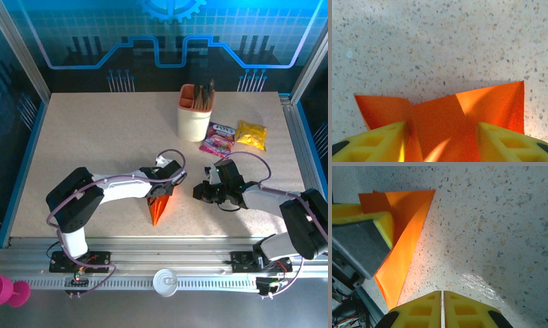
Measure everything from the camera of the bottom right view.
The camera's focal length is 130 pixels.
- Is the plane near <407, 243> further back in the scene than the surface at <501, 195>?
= yes
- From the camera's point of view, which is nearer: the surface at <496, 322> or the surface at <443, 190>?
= surface at <496, 322>
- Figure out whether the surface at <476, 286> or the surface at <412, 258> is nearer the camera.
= surface at <476, 286>
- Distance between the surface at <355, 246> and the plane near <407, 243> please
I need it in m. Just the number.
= 0.063
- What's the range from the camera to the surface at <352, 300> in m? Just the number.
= 0.398
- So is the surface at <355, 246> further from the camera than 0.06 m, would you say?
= yes
